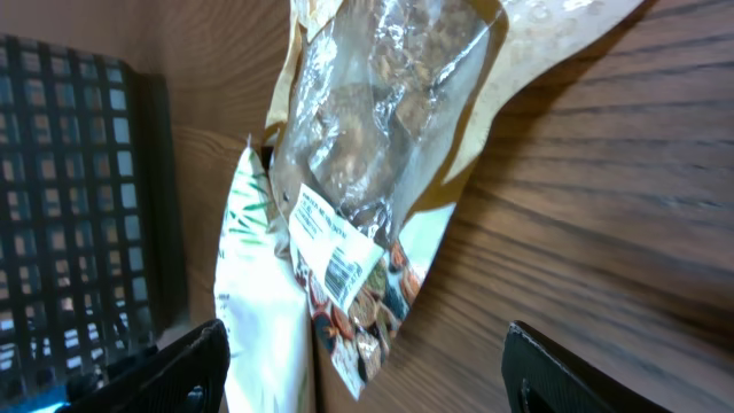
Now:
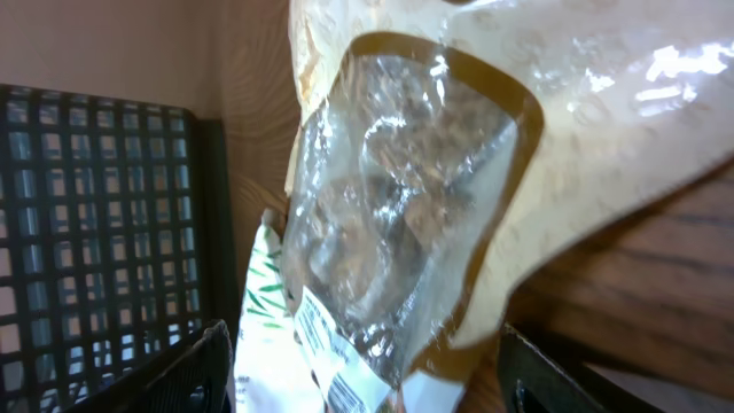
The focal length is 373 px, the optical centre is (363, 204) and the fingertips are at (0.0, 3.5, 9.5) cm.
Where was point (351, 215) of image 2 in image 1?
[350, 116]
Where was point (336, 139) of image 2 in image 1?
[341, 51]
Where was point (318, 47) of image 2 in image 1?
out of view
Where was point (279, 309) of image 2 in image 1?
[261, 226]
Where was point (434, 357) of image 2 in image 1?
[429, 197]
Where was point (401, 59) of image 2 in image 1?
out of view
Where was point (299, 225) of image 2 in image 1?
[300, 131]
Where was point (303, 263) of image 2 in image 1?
[301, 166]
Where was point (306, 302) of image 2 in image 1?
[303, 199]
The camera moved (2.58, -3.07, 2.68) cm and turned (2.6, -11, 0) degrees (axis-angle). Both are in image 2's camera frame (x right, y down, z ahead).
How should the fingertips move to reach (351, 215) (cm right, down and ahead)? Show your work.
Same point in image 1: (350, 116)
Lens distortion: small
Corrected for the turn = (350, 116) rotated by (-2.6, 11, 0) degrees = (422, 133)
Disparity in y = 133 - 215 = -82 px
Pixels from centre = 133 - 204 = -71 px
Depth = (focal length * move down - pixels from centre * move ahead) / disparity = (373 * (-3.07) - (-71) * 2.68) / (-82) = (-1145.11 - (-190.28)) / (-82) = -954.83 / (-82) = 11.6 cm
Right of the camera = (x - centre x) * depth / focal length = (351 - 363) * 11.6 / 373 = -0.4 cm
Down from the camera = (y - centre y) * depth / focal length = (215 - 204) * 11.6 / 373 = 0.3 cm
Offset = (right, down, depth) - fingertips = (-0.4, 0.3, 11.6) - (0.0, 3.5, 9.5) = (-0.4, -3.2, 2.1) cm
Is that point where the fingertips would close? no
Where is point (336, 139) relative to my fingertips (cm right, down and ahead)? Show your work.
Same point in image 1: (341, 51)
Lens distortion: small
Corrected for the turn = (341, 51) rotated by (-2.6, 11, 0) degrees = (413, 69)
Disparity in x = 413 - 336 = 77 px
Pixels from centre = 413 - 363 = 50 px
Depth = (focal length * move right - pixels from centre * move ahead) / disparity = (373 * 2.58 - 50 * 2.68) / 77 = (962.34 - 134) / 77 = 828.34 / 77 = 10.8 cm
Right of the camera = (x - centre x) * depth / focal length = (336 - 363) * 10.8 / 373 = -0.8 cm
Down from the camera = (y - centre y) * depth / focal length = (139 - 204) * 10.8 / 373 = -1.9 cm
Offset = (right, down, depth) - fingertips = (-0.8, -1.9, 10.8) - (0.0, 3.5, 9.5) = (-0.8, -5.4, 1.3) cm
Is that point where the fingertips would close? no
